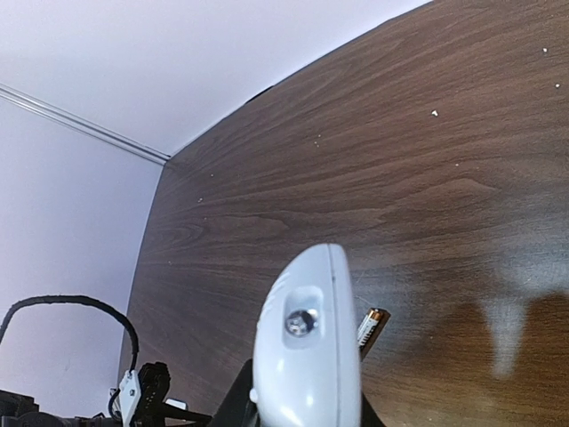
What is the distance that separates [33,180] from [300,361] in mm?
905

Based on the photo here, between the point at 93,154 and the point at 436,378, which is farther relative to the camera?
the point at 93,154

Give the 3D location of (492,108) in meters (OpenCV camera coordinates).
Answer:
(0.153, -0.077, 0.181)

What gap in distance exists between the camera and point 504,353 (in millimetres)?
131

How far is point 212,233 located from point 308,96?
0.788ft

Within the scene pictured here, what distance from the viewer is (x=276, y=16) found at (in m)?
0.36

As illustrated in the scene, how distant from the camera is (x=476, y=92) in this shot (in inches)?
7.67

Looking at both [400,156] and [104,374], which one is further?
[104,374]

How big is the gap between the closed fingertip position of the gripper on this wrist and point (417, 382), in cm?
12.4

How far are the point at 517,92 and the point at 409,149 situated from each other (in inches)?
4.04

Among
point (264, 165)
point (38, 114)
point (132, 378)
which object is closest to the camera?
point (132, 378)

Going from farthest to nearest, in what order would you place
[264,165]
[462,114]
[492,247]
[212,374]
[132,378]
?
1. [264,165]
2. [212,374]
3. [132,378]
4. [462,114]
5. [492,247]

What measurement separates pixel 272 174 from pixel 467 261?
0.25 m

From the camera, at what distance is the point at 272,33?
390 millimetres

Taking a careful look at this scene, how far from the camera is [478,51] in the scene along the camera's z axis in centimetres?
20.0

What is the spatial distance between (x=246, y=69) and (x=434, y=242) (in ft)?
1.38

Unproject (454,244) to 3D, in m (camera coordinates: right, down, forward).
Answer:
(0.111, 0.022, 0.180)

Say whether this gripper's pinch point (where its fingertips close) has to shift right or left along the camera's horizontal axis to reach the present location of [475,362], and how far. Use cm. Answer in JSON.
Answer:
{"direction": "right", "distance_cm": 11.1}

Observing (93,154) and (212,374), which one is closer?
(212,374)

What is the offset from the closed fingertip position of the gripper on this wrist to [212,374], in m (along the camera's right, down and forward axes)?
(-0.096, 0.149, 0.239)

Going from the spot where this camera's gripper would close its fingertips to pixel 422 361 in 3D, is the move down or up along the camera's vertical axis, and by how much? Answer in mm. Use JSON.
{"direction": "down", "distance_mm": 44}

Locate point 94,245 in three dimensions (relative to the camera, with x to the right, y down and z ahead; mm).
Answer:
(-531, 91, 706)

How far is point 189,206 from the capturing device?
0.55 metres

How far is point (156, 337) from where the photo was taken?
1.647 ft

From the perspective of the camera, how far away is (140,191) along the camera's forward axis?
2.638ft

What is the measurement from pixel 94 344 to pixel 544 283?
3.103ft

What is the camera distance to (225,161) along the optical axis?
0.50 meters
